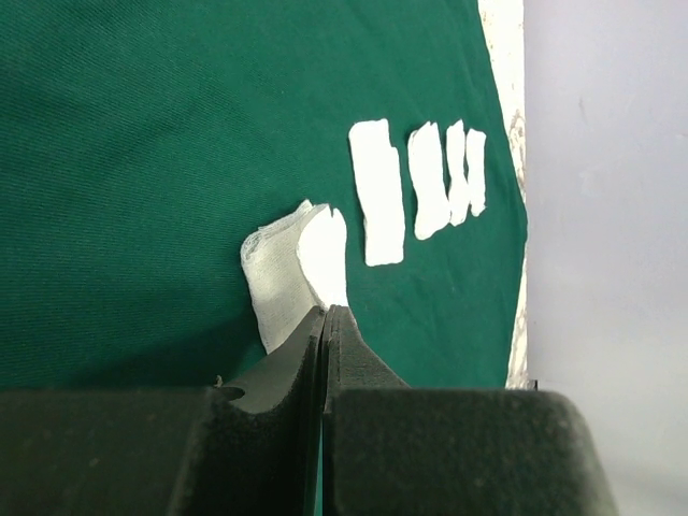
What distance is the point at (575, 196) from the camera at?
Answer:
Around 657 mm.
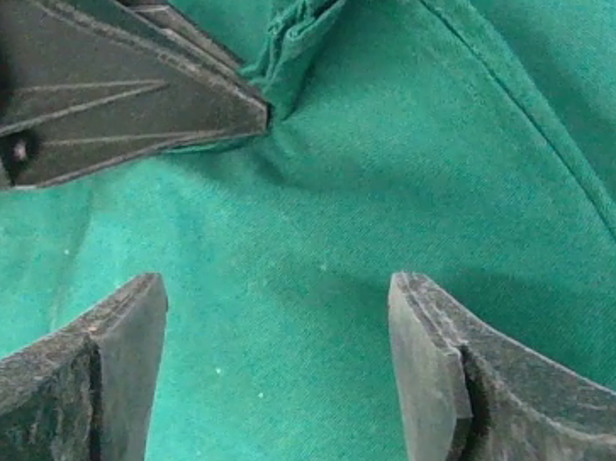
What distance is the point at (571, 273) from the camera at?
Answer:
Around 186 mm.
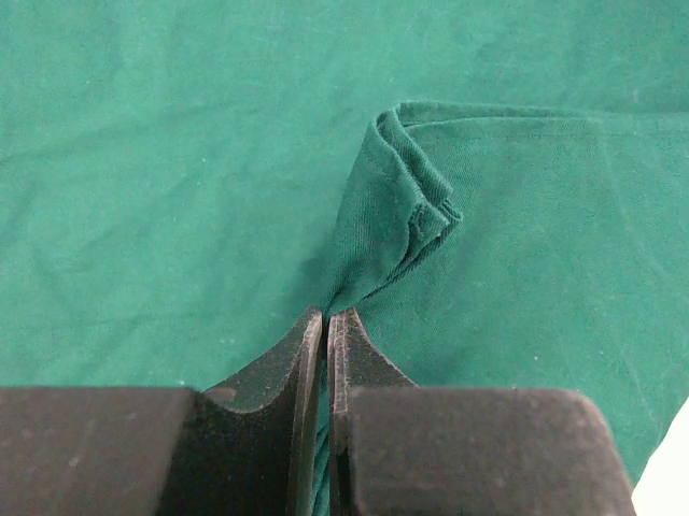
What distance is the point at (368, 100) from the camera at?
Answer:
Around 249 mm.
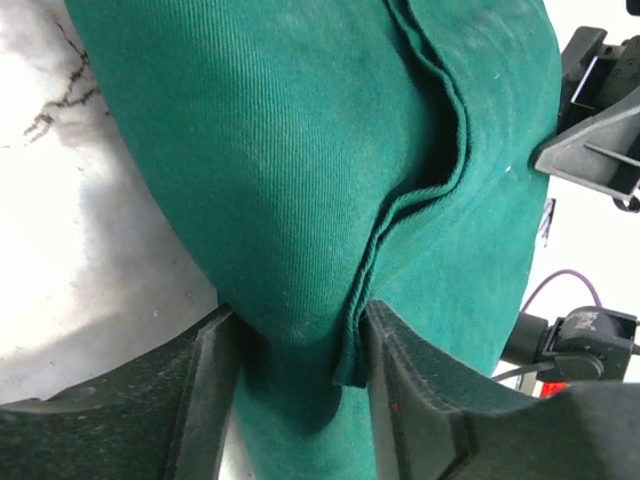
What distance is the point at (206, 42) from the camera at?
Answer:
Around 93 mm.
